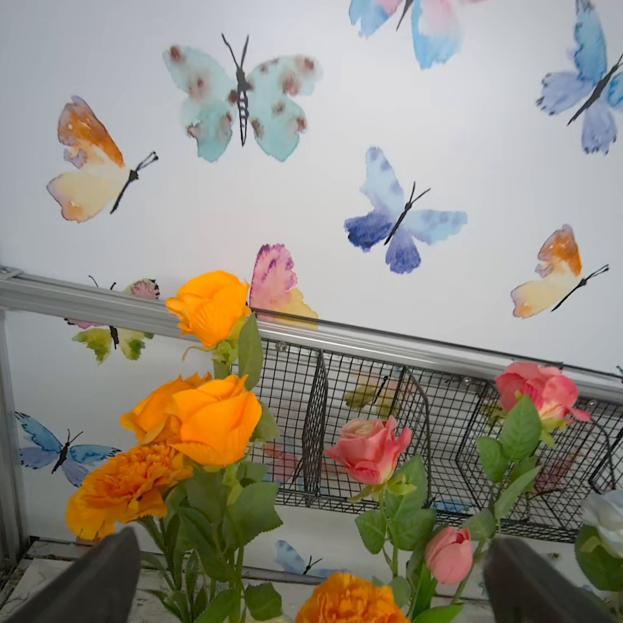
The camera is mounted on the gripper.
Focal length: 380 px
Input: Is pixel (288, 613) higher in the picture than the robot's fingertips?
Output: no
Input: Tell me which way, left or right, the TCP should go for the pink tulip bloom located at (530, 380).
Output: right
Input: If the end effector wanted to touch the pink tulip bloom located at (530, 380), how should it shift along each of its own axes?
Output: 22.0 cm to the right; 11.4 cm down; 25.6 cm forward
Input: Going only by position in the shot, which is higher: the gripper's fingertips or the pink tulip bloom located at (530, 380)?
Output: the pink tulip bloom located at (530, 380)
